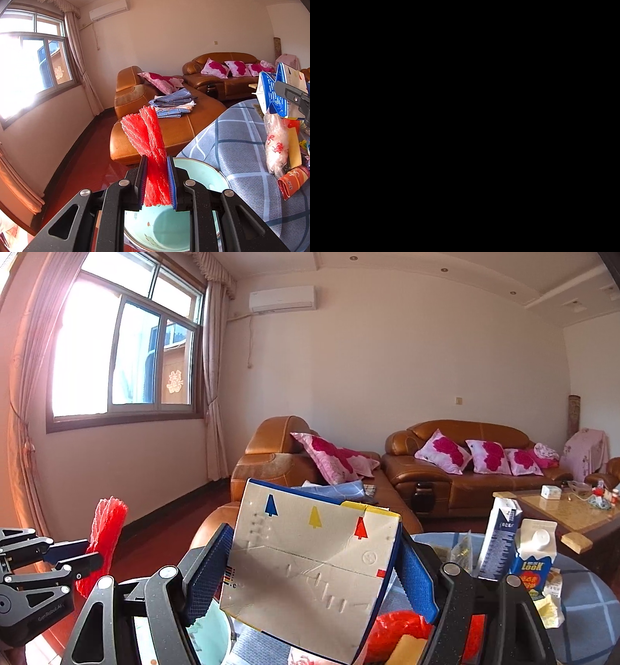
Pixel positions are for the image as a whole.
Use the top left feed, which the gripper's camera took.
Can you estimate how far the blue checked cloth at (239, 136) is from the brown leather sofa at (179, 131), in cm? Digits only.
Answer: 58.0
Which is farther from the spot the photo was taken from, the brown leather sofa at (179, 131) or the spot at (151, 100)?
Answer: spot at (151, 100)
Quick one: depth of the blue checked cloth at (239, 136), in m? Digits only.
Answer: 0.269
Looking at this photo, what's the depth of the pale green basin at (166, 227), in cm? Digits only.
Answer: 30.3
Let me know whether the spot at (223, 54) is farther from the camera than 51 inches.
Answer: Yep
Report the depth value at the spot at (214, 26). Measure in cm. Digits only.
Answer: 198.0
